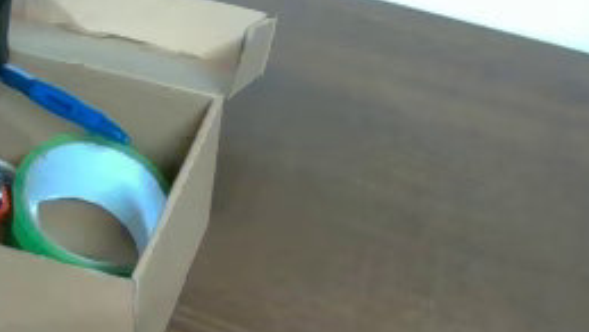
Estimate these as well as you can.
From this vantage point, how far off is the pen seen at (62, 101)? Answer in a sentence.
It's about 15.5 inches away.
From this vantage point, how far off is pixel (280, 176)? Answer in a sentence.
It's about 19.9 inches away.
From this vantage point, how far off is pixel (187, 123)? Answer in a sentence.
It's about 15.8 inches away.
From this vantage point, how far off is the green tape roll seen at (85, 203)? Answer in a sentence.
It's about 17.1 inches away.
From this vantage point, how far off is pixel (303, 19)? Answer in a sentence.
It's about 25.7 inches away.
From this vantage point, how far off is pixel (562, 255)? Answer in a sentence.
It's about 19.5 inches away.
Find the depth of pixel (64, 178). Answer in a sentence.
It's about 16.1 inches away.
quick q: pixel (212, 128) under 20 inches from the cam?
Yep
